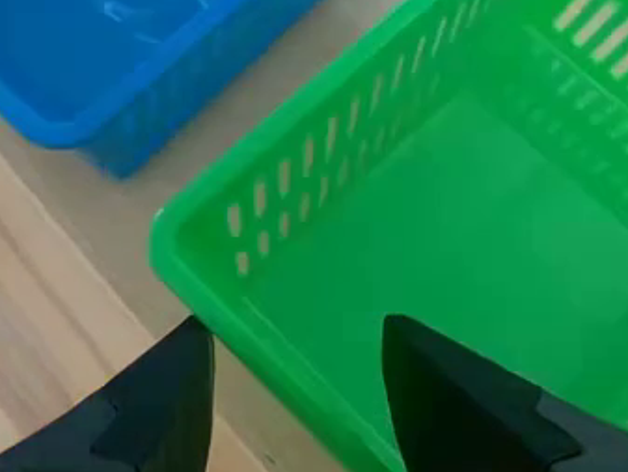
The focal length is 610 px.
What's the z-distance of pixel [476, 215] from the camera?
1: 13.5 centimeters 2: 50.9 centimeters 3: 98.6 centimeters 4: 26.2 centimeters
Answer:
4
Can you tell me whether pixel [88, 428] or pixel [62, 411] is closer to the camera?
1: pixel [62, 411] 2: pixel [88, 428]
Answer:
2
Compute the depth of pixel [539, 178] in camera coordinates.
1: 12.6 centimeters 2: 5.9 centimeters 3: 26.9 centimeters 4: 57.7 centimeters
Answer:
3
